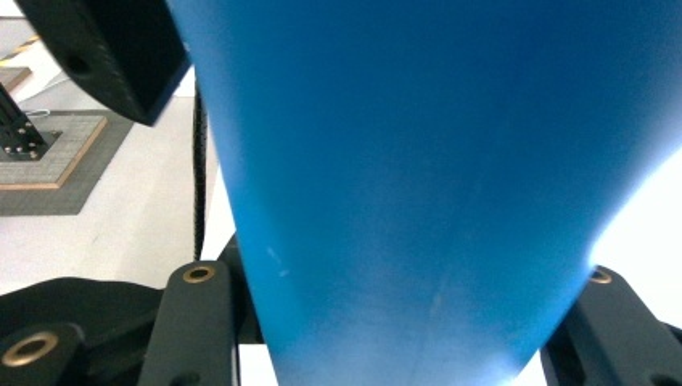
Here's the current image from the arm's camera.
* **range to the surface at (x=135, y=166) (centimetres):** 116.3
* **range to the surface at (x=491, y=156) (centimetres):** 4.0
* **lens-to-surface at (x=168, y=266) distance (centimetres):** 90.8
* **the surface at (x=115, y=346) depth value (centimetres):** 6.7
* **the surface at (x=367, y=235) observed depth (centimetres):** 4.9
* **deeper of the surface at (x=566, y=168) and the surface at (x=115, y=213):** surface at (x=115, y=213)
